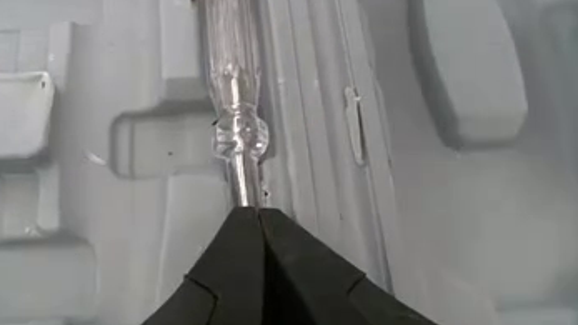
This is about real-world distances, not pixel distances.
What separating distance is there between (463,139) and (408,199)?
2.0cm

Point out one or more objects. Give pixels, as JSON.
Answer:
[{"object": "clear-handled screwdriver", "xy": [229, 57]}]

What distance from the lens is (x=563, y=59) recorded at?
141 mm

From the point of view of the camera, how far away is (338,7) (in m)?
0.124

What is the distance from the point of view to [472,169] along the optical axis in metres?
0.130

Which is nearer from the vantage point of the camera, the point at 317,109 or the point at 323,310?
the point at 323,310

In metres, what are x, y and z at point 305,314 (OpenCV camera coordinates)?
(0.002, 0.020, 0.071)

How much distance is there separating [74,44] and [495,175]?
0.341ft

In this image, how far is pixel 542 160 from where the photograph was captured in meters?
0.134

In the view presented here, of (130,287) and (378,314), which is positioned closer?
(378,314)

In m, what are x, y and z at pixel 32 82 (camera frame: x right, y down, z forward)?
(-0.058, -0.018, 0.115)

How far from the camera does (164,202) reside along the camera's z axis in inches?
4.55

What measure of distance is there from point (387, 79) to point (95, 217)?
76 millimetres

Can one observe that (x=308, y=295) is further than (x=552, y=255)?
No

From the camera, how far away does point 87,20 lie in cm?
12.9

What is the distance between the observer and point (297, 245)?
3.50 inches

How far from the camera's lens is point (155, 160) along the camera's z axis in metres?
0.119

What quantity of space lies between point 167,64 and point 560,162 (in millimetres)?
94
